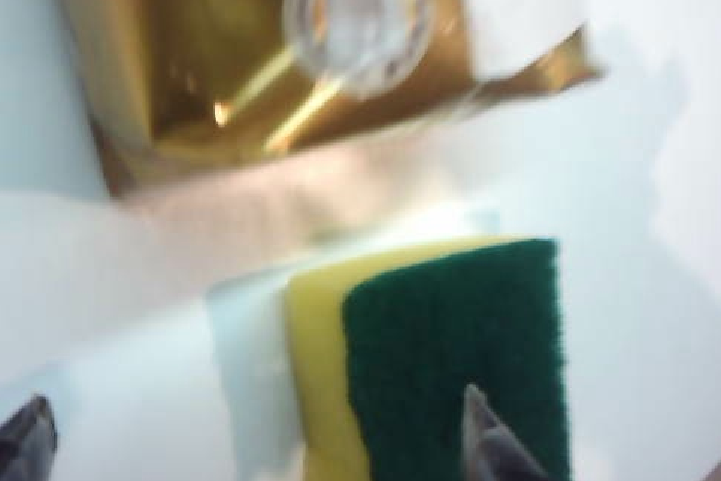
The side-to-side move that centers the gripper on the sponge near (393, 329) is 0.025 metres to the right.
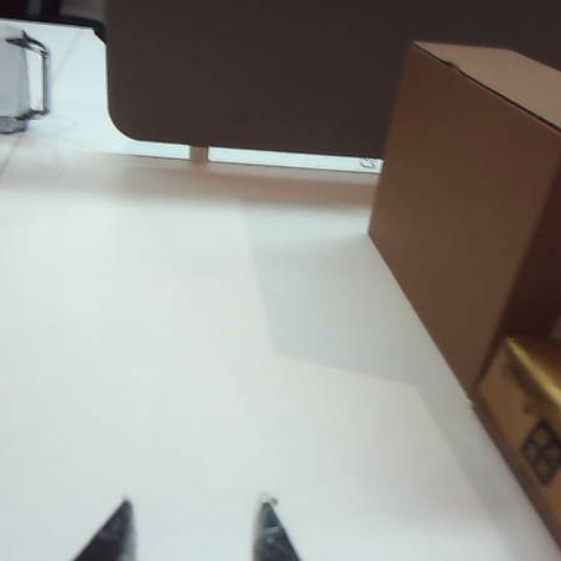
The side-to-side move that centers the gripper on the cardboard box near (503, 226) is 0.154 metres to the right.
